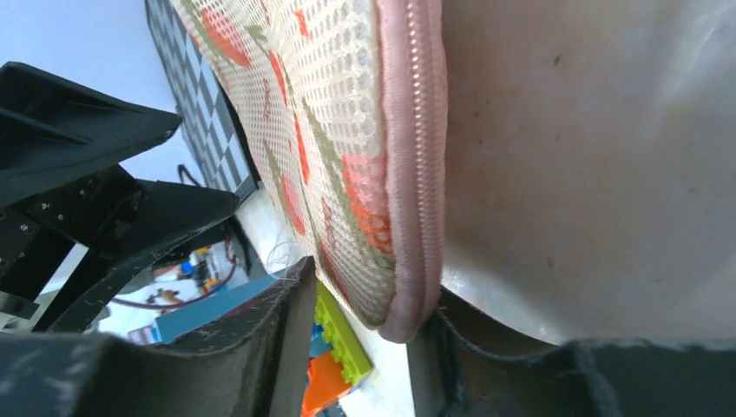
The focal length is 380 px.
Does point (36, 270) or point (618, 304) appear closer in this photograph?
point (618, 304)

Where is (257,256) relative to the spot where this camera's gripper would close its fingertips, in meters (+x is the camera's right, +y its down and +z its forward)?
(-0.146, 0.041, 0.358)

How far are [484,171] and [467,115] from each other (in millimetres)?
18

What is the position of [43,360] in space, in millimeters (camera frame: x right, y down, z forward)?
(-28, 13, 32)

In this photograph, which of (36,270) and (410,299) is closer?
(410,299)

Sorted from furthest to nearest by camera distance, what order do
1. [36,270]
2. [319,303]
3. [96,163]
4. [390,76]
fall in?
[319,303], [36,270], [96,163], [390,76]

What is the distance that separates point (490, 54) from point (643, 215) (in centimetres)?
5.5

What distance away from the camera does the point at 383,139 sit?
0.273 ft

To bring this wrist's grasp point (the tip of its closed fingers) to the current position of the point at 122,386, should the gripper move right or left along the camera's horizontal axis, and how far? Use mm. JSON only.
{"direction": "left", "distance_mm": 17}

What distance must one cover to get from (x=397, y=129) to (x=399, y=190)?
1.4cm

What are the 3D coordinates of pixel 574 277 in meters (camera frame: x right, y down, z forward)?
(0.056, 0.018, 0.101)

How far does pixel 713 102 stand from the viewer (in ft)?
0.22

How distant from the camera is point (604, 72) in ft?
0.26

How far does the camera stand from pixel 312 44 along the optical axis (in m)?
0.10

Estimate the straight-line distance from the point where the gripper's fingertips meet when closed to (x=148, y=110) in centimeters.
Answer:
11.3

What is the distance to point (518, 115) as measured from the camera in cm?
10.0

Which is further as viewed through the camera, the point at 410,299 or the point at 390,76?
the point at 410,299

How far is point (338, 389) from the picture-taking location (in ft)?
0.90

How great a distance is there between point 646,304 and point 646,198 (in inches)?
1.03

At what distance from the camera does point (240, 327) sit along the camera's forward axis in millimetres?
78

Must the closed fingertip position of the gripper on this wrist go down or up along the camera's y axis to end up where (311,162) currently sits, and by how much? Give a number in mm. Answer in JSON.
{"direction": "up", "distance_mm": 37}

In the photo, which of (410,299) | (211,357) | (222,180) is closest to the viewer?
(211,357)

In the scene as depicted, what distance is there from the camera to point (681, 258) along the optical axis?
3.06 inches

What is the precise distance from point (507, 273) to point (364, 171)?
0.206 ft

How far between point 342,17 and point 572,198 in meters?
0.07

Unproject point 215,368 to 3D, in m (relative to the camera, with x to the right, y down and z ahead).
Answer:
(-0.018, 0.018, 0.043)

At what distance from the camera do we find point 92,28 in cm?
59.5
